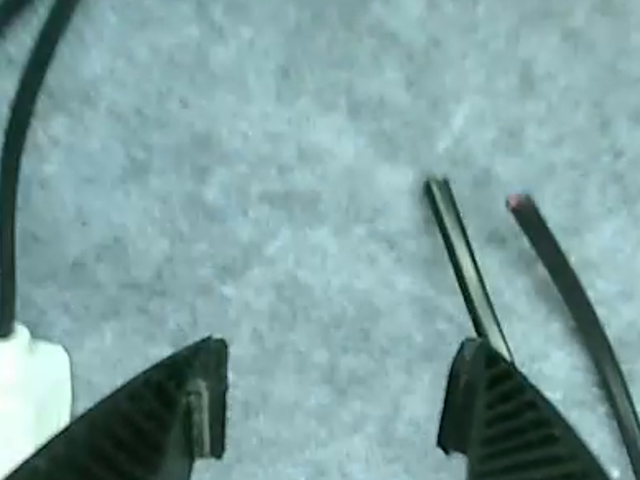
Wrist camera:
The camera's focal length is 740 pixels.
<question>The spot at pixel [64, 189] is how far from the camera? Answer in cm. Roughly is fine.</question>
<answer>About 16 centimeters</answer>
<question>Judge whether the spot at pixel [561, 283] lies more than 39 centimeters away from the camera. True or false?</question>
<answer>False</answer>
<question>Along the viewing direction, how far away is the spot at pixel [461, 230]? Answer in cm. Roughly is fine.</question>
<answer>About 16 centimeters</answer>
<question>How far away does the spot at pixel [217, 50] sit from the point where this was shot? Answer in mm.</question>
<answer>About 145 millimeters</answer>
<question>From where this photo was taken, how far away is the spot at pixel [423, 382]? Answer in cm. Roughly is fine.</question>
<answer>About 18 centimeters</answer>
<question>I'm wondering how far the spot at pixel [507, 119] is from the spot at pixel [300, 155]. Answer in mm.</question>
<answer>About 43 millimeters</answer>
